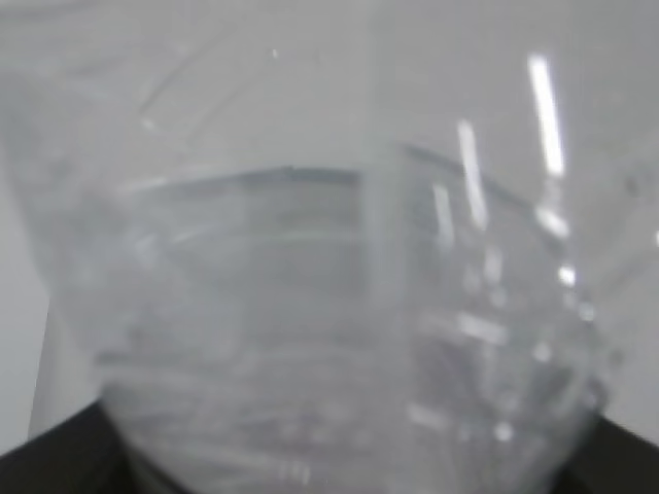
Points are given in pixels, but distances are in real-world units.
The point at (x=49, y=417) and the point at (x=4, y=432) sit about 41 mm from each other.
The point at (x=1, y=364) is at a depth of 386 mm.
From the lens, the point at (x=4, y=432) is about 384 mm away.
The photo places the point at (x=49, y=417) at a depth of 424 mm.
